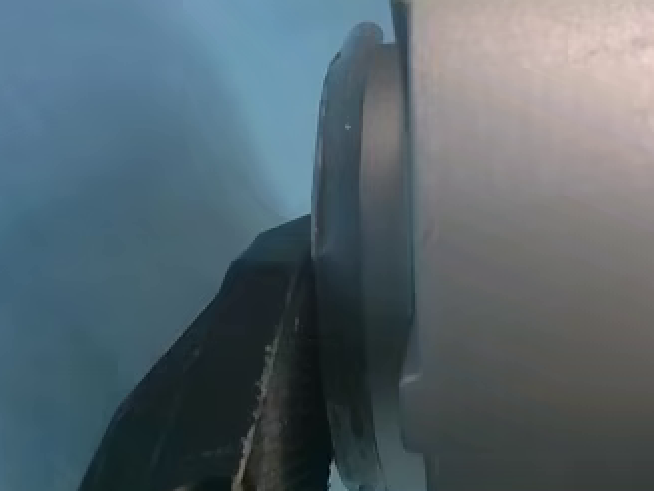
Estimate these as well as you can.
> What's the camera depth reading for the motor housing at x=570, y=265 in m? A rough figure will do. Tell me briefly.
Looks like 0.06 m.
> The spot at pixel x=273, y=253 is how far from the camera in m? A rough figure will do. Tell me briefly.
0.09 m, roughly.
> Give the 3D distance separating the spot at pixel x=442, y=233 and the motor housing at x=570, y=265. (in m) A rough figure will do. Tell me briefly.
I'd say 0.01 m.
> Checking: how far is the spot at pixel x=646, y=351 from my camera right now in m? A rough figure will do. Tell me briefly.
Estimated at 0.06 m.
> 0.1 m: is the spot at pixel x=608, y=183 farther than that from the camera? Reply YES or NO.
NO
